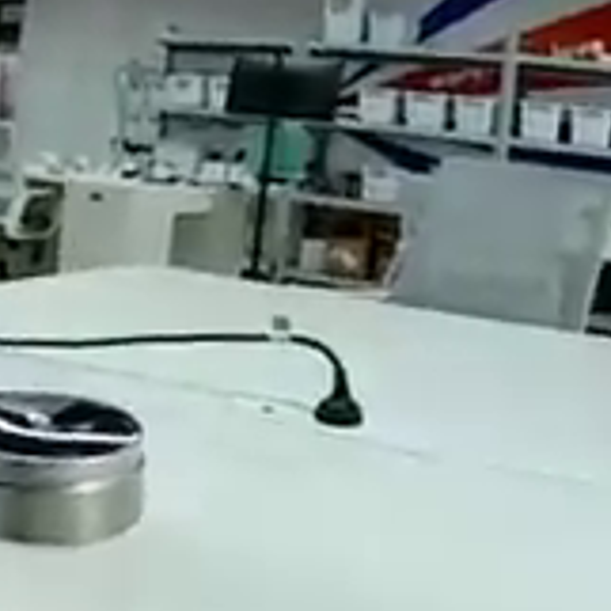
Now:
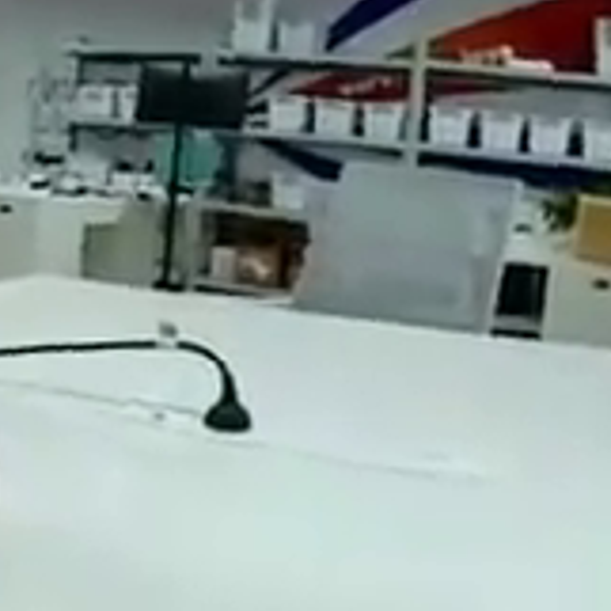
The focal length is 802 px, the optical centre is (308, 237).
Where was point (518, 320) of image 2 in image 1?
[609, 319]
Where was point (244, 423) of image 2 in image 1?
[355, 418]
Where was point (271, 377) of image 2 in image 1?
[380, 372]
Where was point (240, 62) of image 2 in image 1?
[332, 54]
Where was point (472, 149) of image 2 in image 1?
[563, 145]
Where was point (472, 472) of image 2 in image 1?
[581, 473]
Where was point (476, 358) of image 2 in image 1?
[576, 357]
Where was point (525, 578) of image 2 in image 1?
out of view
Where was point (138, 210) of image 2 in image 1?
[228, 200]
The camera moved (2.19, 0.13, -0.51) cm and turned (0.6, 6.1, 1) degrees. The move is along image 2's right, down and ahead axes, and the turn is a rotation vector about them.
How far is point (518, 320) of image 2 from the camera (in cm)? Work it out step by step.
Match in image 1: (609, 319)
Lens distortion: too large to triangulate
Depth: about 338.7 cm
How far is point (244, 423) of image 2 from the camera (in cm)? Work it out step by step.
Match in image 1: (355, 418)
Lens distortion: small
Without the rotation = (355, 418) rotated by (-0.6, -6.1, -1) degrees = (273, 427)
Parallax in x = 273 - 244 = 29 px
Pixels from centre = 273 - 308 = -35 px
Depth = (focal length * move right - pixels from centre * move ahead) / parallax = (802 * 2.19 - (-35) * (-0.51)) / 29 = (1756.38 - 17.85) / 29 = 1738.53 / 29 = 59.9 cm
